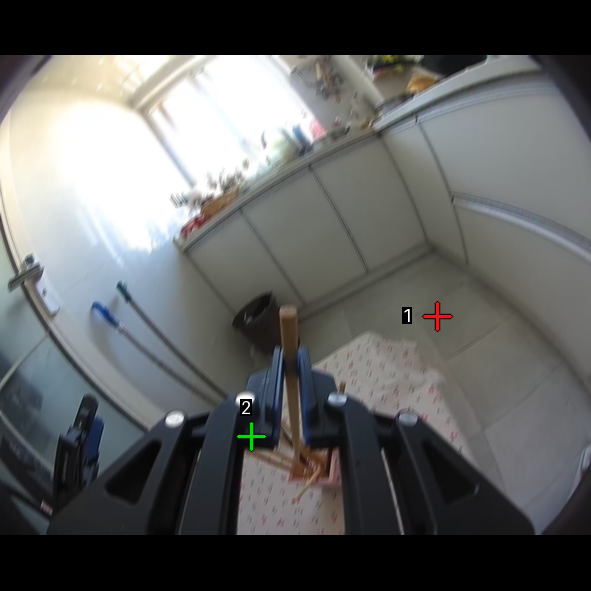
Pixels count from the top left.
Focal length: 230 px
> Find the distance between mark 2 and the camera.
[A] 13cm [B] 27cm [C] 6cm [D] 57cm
[C] 6cm
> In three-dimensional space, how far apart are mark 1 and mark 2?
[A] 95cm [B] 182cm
[A] 95cm
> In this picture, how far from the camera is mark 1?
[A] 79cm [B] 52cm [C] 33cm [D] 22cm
[A] 79cm
